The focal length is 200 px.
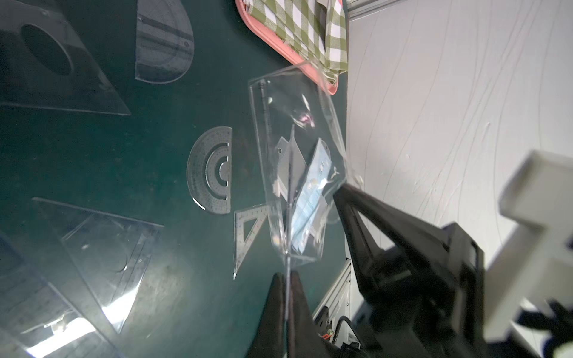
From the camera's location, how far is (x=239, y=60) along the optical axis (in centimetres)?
24.5

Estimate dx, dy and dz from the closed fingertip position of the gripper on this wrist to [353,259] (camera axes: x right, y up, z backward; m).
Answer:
(0.055, -0.013, -0.063)

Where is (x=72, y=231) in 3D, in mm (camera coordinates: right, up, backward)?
(-144, -38, -136)

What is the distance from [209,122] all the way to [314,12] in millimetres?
298

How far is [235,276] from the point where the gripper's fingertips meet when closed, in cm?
19.2

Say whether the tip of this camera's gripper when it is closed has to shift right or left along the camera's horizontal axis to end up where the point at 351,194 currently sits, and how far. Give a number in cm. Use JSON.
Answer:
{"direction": "right", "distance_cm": 5.6}

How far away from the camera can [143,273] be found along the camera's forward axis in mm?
173

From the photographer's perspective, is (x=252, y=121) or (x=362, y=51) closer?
(x=252, y=121)

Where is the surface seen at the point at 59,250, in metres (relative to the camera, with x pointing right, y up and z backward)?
(-0.147, -0.048, -0.132)

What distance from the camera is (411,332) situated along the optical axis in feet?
0.367

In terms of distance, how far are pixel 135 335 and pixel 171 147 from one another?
155 millimetres

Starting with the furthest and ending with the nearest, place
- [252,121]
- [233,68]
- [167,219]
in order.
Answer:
[252,121] > [233,68] > [167,219]

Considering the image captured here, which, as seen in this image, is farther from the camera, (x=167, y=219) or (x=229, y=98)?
(x=229, y=98)

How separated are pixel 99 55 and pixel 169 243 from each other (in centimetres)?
15.0

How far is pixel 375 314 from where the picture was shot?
0.139 m

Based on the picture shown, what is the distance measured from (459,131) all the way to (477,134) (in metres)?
0.032

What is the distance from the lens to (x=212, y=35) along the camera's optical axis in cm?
21.2

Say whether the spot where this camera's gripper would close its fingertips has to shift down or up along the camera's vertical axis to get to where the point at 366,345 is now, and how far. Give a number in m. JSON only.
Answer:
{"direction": "down", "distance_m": 0.063}

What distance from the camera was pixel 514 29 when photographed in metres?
0.414

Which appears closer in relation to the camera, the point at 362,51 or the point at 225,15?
the point at 225,15

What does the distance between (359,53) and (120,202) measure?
2.137ft

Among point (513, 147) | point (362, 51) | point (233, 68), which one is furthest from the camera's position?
point (362, 51)

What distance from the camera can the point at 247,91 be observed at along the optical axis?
0.847 feet

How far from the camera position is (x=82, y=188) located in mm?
139

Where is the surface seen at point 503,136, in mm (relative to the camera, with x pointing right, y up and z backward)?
(481, 75, -437)

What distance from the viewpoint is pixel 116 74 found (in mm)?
150

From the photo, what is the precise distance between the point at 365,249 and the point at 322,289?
1.349 ft
